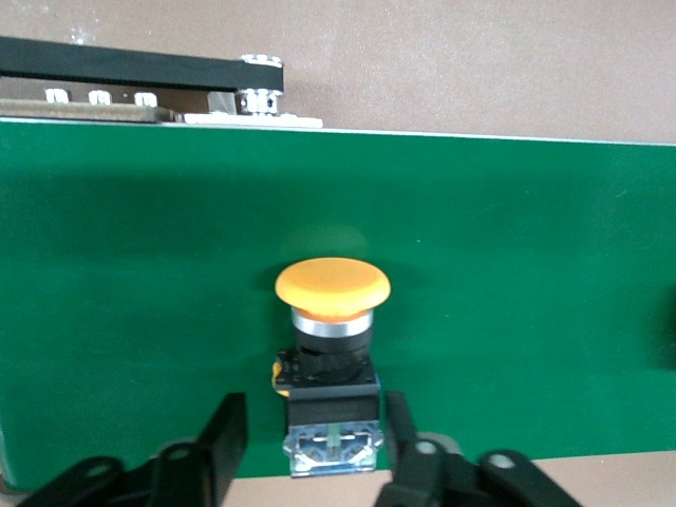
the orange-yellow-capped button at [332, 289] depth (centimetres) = 14
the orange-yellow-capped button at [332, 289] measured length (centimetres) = 4
